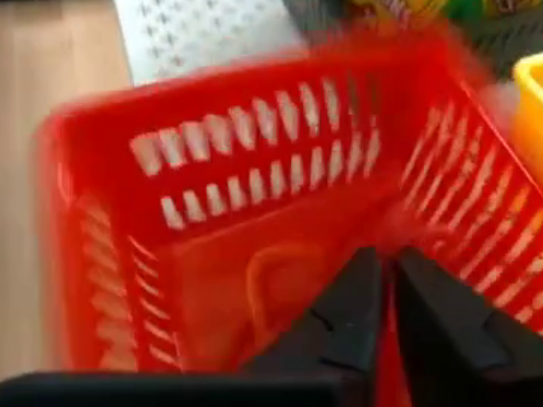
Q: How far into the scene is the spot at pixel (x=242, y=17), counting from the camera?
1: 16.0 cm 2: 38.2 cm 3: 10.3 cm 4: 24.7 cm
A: 4
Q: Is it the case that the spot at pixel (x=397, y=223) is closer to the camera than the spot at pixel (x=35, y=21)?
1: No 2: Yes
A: 2
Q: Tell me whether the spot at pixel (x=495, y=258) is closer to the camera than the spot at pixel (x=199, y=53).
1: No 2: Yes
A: 2
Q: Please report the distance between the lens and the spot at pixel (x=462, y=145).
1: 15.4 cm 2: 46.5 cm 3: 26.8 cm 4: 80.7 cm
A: 1
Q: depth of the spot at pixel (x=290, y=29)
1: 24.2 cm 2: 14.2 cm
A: 1
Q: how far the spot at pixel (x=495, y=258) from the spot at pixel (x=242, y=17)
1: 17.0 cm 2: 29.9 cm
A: 1
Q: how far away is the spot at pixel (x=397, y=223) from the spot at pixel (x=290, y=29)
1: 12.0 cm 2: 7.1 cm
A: 1
